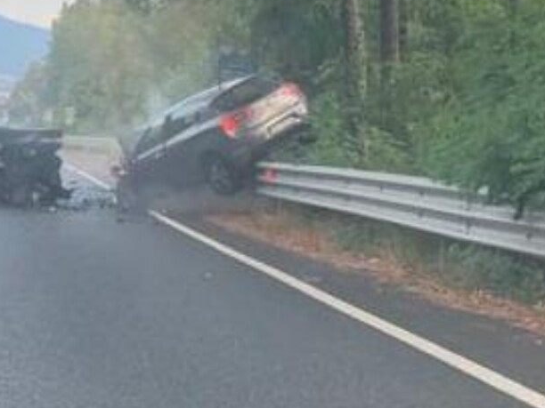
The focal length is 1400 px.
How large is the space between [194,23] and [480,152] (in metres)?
42.2

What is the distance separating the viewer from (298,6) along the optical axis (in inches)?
931

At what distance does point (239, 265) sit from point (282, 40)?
36.5ft

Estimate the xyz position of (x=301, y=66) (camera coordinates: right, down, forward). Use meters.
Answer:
(0.51, -2.43, 24.62)

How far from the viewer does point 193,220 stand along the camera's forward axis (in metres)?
20.1

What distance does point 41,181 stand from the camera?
2299cm

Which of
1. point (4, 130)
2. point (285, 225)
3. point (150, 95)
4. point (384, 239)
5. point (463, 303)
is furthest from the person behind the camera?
point (150, 95)

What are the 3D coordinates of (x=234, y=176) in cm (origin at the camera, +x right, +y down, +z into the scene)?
(-57, -42, 2115)

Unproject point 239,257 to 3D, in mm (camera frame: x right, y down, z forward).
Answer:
(-348, 558, 14659)

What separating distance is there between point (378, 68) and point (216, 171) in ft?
9.50

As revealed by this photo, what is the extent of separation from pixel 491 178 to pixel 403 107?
8.92m

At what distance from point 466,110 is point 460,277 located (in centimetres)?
153

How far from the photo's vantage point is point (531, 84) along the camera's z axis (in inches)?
434

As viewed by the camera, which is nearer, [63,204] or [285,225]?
[285,225]

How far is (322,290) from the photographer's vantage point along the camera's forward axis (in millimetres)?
11751

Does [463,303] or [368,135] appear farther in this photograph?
[368,135]

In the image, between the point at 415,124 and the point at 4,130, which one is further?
the point at 4,130

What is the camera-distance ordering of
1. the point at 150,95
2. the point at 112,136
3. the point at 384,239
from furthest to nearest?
the point at 112,136 → the point at 150,95 → the point at 384,239

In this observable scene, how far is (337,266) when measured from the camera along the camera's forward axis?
13814 millimetres

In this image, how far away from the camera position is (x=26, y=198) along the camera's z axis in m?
23.0

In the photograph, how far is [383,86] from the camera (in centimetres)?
2033

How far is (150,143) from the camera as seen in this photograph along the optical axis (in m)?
22.2

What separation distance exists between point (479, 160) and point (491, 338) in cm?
221
